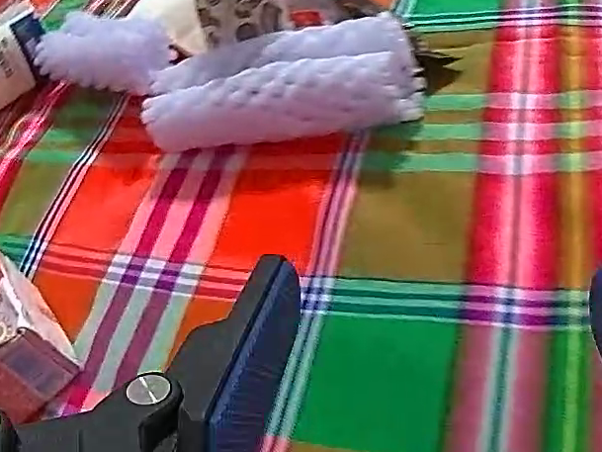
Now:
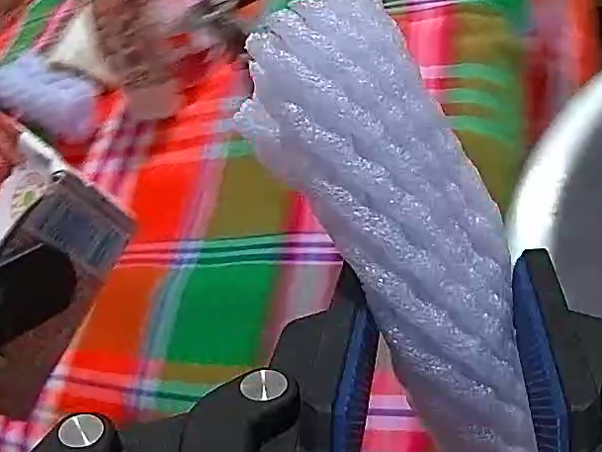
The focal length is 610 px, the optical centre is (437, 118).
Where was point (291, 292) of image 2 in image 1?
[476, 362]
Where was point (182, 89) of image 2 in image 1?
hidden
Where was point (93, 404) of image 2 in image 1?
out of view
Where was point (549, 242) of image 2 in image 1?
out of view
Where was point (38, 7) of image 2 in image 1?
out of view
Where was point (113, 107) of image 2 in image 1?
hidden
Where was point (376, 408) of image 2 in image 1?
out of view
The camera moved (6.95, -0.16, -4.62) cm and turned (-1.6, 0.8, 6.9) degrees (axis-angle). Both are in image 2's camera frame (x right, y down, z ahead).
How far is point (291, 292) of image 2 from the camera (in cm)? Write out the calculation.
In image 1: (476, 362)
Lens distortion: too large to triangulate
Estimated depth ~ 20.8 cm
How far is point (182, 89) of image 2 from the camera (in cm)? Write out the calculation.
In image 1: hidden, so can't triangulate
Estimated depth ~ 30.6 cm
